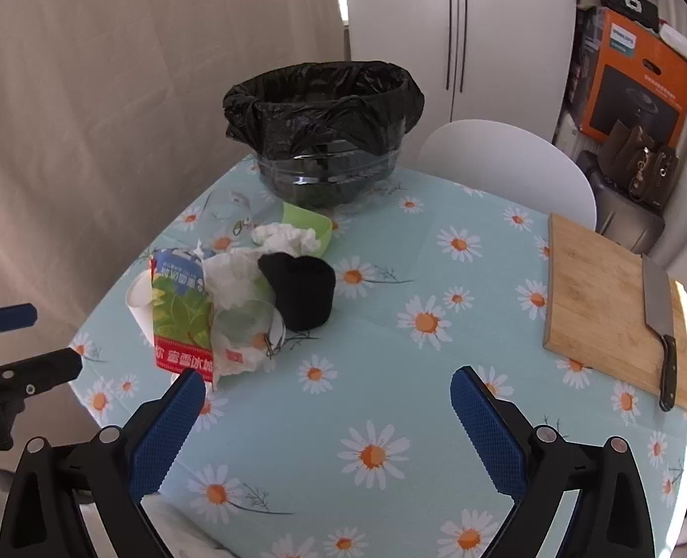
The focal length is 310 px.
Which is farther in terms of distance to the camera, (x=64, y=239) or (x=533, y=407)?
(x=64, y=239)

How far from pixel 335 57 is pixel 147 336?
1.318 m

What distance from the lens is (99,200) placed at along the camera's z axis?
0.472 m

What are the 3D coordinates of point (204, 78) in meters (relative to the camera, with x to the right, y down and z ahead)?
(-0.342, -0.513, 0.591)

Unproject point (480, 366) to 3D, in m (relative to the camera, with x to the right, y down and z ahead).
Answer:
(0.146, 0.091, 0.291)

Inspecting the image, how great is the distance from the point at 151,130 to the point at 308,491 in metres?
0.728

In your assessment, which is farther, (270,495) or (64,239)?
(64,239)

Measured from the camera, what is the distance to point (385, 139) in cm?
34.0

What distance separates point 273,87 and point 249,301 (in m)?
0.353

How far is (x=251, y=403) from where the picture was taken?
281 millimetres

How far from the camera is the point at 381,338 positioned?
1.049ft

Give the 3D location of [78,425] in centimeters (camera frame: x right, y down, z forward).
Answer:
(-75.0, 41.8, 54.5)

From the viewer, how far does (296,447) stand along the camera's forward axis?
0.253 meters

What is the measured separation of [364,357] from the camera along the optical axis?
0.308 metres

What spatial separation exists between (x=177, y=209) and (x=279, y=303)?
1.877ft

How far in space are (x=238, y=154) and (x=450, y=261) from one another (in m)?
0.720

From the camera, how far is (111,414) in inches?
10.37

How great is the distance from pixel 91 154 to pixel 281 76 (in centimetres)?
40.5

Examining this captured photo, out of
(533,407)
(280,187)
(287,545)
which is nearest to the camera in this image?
(287,545)

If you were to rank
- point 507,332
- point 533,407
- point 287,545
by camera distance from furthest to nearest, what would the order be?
point 507,332
point 533,407
point 287,545

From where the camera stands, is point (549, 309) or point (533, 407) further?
point (549, 309)

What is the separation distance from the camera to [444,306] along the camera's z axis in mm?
339

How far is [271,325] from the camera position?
0.996 feet
